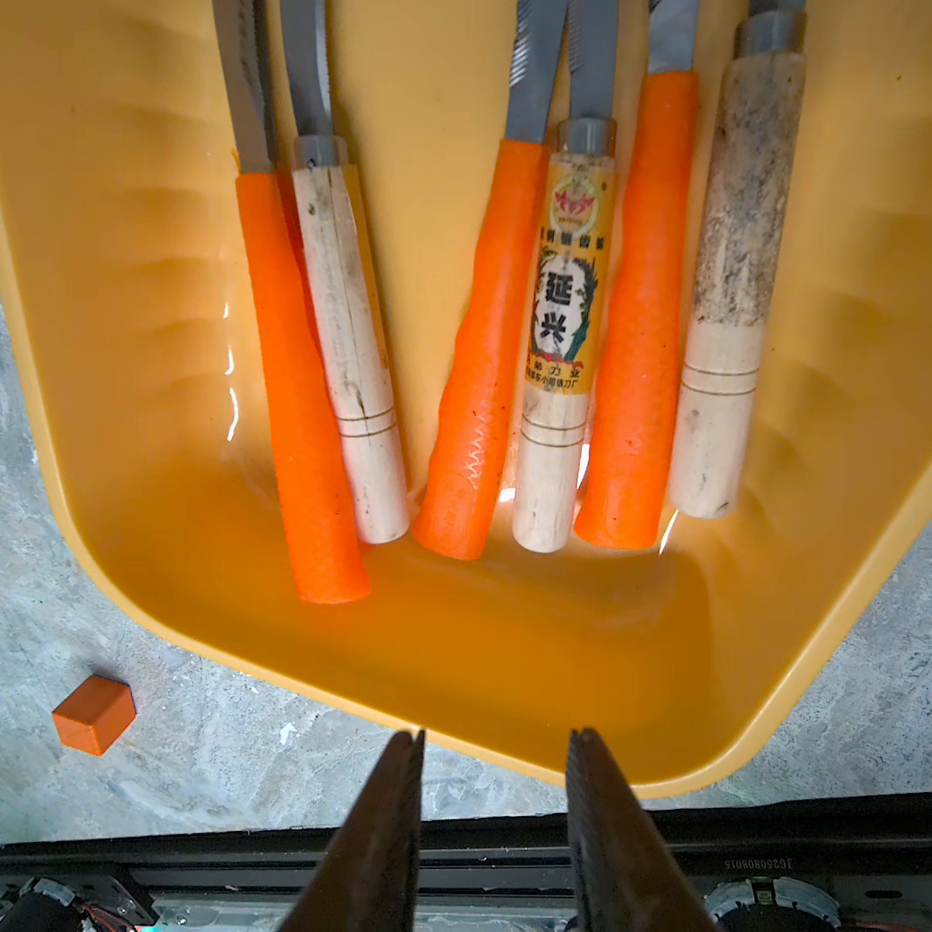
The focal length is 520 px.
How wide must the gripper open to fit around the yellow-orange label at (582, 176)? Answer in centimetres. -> 2.0
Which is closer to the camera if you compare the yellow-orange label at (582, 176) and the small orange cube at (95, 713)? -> yellow-orange label
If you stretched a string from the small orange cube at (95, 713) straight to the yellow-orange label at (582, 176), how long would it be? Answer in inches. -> 15.4
